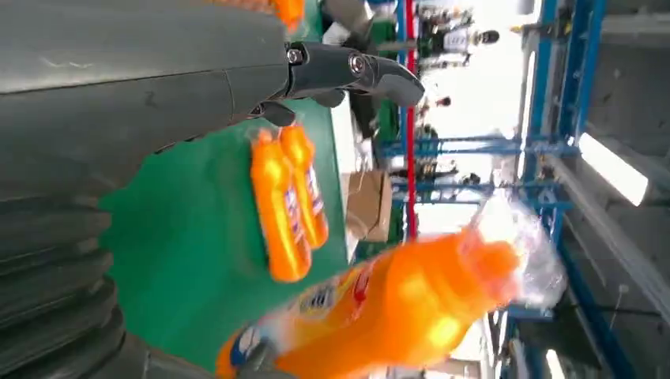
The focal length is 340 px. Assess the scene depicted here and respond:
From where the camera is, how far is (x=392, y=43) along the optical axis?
2.101 m
